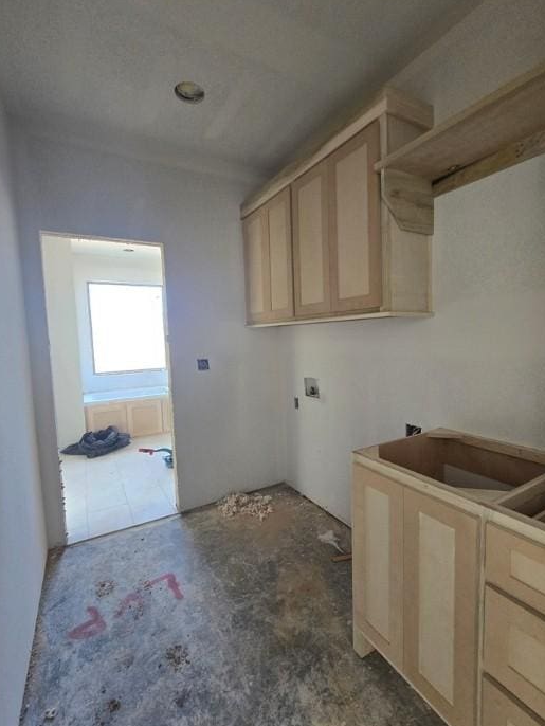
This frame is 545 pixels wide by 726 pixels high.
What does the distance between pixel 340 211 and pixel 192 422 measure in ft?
6.24

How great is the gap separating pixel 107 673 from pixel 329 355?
205 centimetres

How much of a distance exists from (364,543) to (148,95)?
2.51 metres

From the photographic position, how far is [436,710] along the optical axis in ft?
3.76

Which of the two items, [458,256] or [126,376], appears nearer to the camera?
[458,256]

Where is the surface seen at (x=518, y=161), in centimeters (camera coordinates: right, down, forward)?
(97, -80, 131)

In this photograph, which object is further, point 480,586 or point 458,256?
point 458,256

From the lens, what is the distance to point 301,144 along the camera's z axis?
7.84 ft

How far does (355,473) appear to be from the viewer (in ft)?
4.68

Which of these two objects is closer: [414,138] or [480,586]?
[480,586]

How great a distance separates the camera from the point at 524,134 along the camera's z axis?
127 cm

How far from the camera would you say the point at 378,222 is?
156 cm

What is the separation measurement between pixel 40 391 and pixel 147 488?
144 centimetres

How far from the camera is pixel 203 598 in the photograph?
72.7 inches

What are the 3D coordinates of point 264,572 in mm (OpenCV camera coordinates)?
(-49, 1243, 2019)

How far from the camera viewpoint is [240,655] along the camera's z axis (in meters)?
1.51

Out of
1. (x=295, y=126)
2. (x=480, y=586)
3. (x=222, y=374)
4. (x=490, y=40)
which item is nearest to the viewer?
(x=480, y=586)

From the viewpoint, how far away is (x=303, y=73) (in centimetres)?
173

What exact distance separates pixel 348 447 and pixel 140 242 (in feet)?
6.94

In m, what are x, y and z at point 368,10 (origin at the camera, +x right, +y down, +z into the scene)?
(0.40, -1.47, 1.39)

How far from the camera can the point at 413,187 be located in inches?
61.5

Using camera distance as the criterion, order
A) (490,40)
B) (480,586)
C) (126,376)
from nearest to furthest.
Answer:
(480,586) < (490,40) < (126,376)

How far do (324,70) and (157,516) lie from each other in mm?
3132
